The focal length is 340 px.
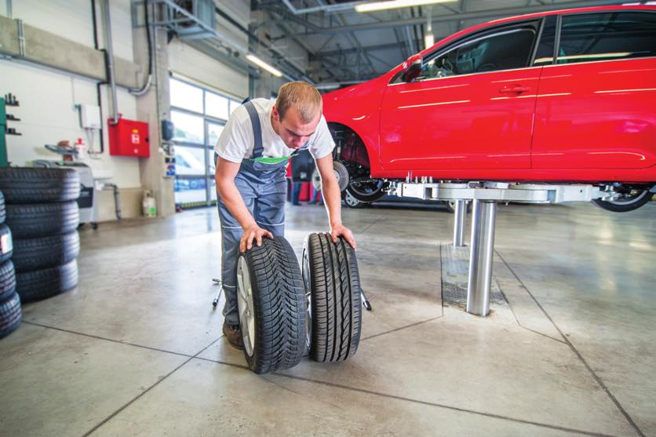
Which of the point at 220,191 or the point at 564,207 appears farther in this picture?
the point at 564,207

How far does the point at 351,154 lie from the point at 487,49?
1394 mm

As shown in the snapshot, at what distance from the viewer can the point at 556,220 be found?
6.73 metres

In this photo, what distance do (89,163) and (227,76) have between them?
4.96 m

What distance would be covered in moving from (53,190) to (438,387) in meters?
2.73

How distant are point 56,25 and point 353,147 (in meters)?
5.34

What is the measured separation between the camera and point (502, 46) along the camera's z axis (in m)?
2.60

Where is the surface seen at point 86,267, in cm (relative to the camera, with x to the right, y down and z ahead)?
(-216, 43, 300)

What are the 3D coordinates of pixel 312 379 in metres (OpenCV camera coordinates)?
(-0.06, 0.65, 1.36)

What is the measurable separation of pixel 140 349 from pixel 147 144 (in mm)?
6084

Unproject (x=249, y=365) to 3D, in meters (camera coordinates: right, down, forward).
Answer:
(-0.33, 0.62, 1.41)

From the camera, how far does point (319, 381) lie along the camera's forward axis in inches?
53.1

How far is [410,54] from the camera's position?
11.5 meters

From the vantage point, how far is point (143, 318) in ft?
6.37

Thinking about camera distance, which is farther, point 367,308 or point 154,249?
point 154,249

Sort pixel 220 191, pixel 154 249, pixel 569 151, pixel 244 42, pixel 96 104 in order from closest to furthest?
1. pixel 220 191
2. pixel 569 151
3. pixel 154 249
4. pixel 96 104
5. pixel 244 42

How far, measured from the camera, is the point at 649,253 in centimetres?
382

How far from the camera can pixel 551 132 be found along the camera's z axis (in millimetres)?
2281

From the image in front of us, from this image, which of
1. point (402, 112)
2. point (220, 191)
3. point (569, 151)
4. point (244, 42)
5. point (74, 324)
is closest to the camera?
point (220, 191)

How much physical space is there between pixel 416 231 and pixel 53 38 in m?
6.14

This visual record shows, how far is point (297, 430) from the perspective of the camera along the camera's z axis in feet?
3.54

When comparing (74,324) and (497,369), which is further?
(74,324)

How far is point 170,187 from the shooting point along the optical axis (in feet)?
23.4
